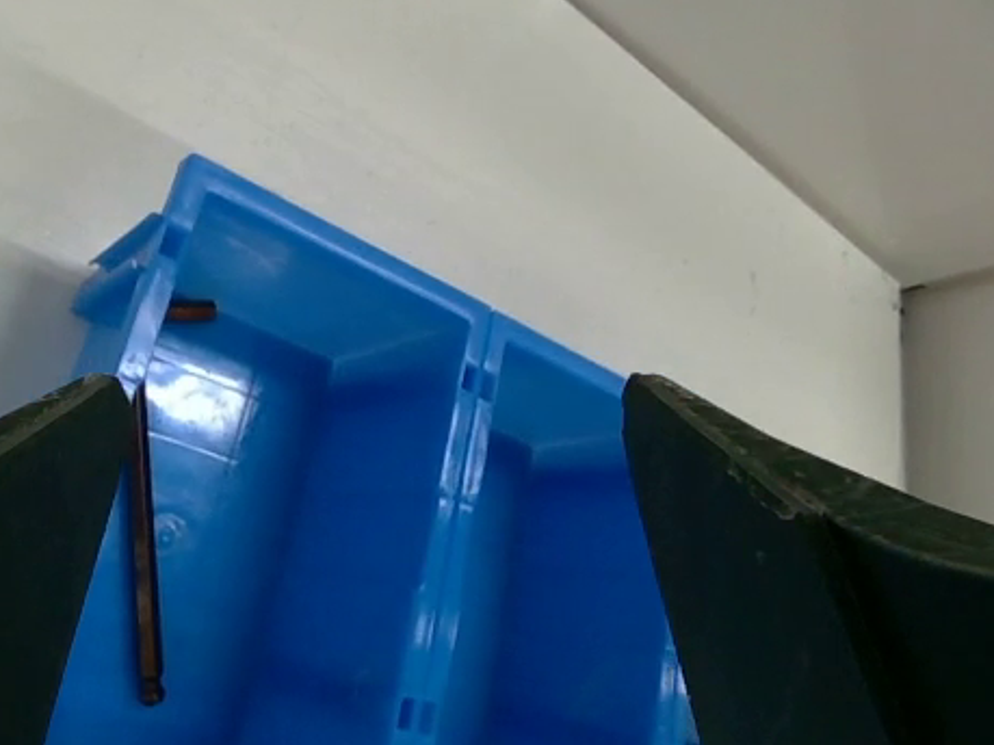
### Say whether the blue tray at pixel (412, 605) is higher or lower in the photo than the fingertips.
Lower.

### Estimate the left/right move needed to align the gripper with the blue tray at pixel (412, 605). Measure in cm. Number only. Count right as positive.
1.0

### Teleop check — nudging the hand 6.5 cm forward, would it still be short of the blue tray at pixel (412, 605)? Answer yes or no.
No.

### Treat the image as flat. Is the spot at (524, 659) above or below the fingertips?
Below.

